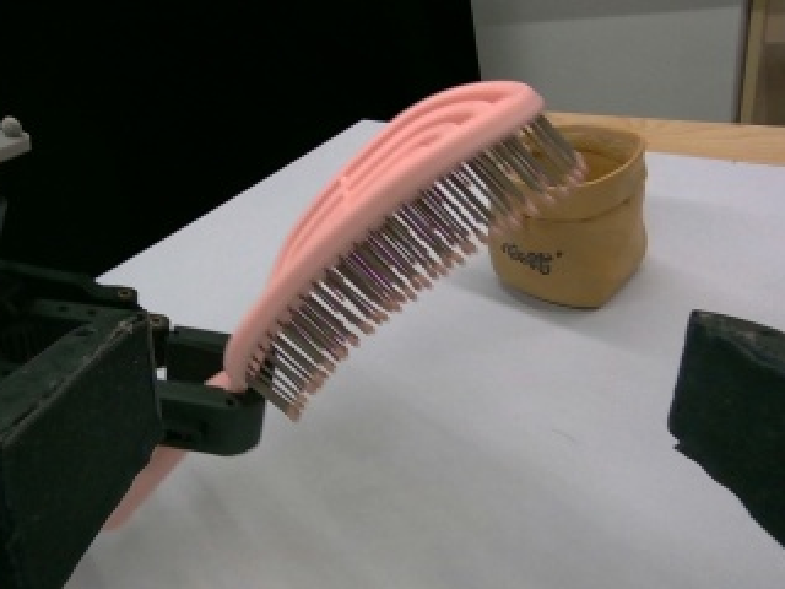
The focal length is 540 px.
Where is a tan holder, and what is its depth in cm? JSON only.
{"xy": [570, 256], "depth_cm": 26.5}
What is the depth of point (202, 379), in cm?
20.0
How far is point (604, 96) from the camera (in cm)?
141.8
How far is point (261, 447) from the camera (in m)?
0.280
